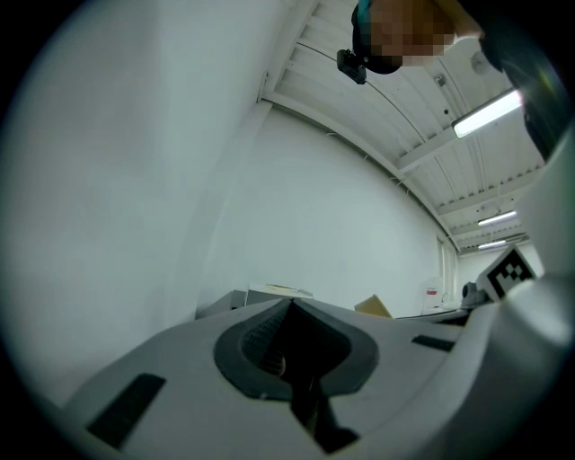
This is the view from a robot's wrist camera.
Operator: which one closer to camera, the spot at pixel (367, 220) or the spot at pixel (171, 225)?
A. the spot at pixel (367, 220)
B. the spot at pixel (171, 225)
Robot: B. the spot at pixel (171, 225)
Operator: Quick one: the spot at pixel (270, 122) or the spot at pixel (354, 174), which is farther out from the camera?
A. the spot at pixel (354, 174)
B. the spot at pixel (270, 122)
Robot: A. the spot at pixel (354, 174)
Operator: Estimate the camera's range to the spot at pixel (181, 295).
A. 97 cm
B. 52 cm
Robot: B. 52 cm
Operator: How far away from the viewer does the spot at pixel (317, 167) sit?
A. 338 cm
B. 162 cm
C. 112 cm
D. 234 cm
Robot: C. 112 cm
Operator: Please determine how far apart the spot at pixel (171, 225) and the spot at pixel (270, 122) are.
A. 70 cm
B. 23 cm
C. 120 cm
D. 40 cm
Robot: C. 120 cm
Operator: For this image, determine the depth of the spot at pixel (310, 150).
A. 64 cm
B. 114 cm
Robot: B. 114 cm
